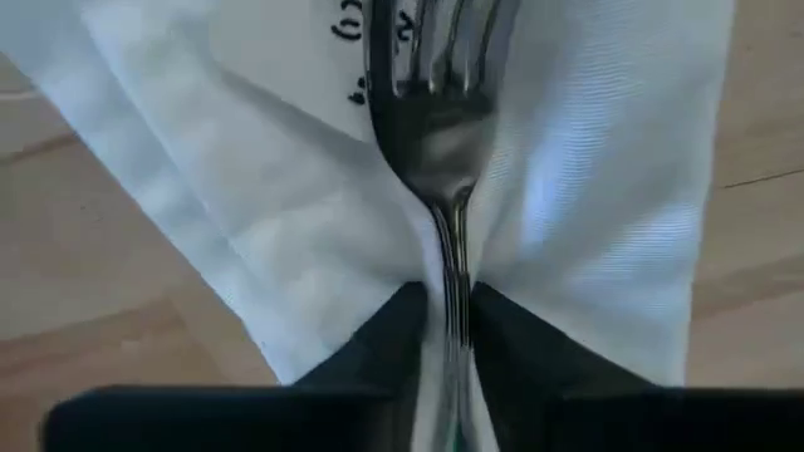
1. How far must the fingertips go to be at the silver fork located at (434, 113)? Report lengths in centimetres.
approx 5.0 centimetres
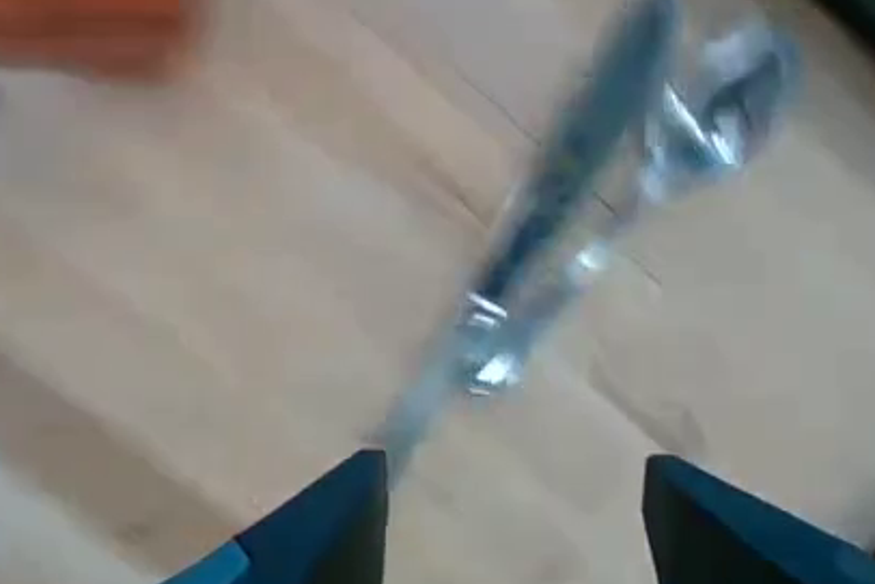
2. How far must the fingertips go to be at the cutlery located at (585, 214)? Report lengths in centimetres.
approx 15.5 centimetres
